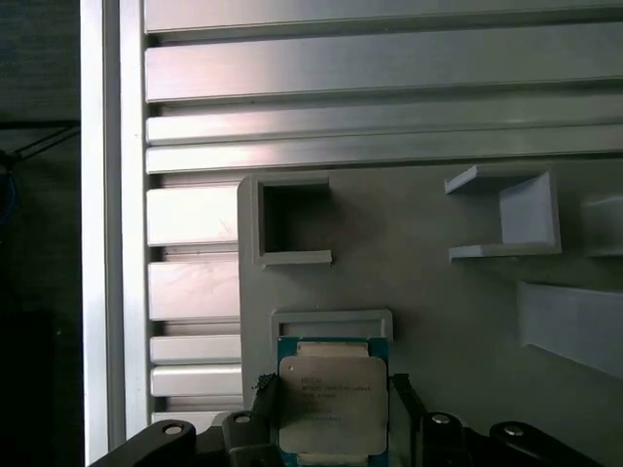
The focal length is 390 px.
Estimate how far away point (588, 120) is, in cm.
20.3
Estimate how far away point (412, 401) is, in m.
0.129
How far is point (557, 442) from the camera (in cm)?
10.0
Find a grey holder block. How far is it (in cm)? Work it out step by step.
Location: (527, 192)
Endpoints: (500, 168), (505, 255)
Size in the image = √((505 - 500)² + (255 - 168)²) = 87 px
True size ≈ 3.6 cm
Depth = focal length × true size / size in the image = 390 × 3.6 / 87 = 16.1 cm
